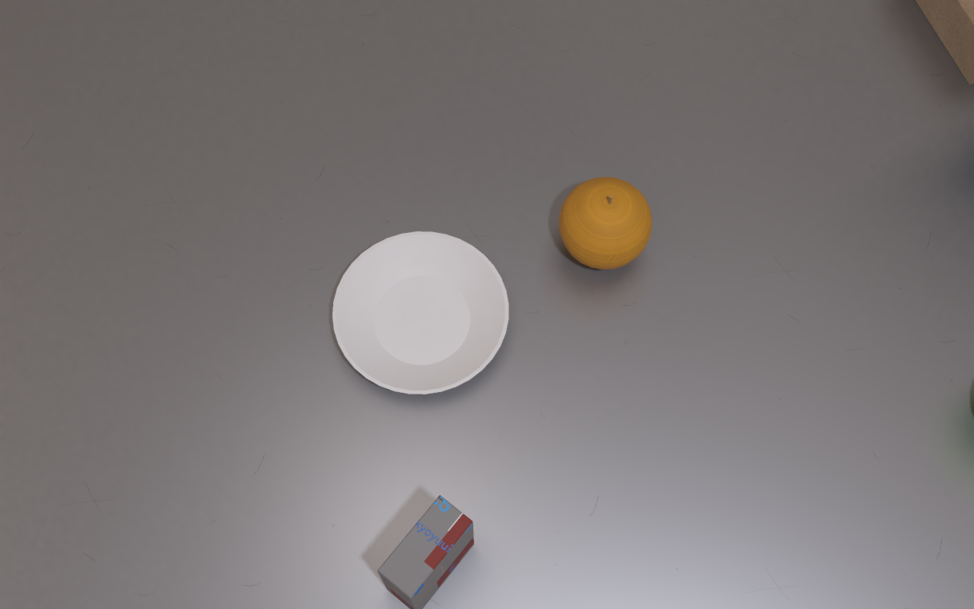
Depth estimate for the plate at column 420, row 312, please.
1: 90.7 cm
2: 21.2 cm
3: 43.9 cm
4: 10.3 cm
1
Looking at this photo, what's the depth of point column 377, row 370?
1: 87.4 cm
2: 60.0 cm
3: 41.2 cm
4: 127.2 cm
1
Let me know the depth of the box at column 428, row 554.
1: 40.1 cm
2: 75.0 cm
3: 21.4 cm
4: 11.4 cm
2
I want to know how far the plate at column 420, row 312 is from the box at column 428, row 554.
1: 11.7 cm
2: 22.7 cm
2
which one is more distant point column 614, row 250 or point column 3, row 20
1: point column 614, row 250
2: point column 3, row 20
2
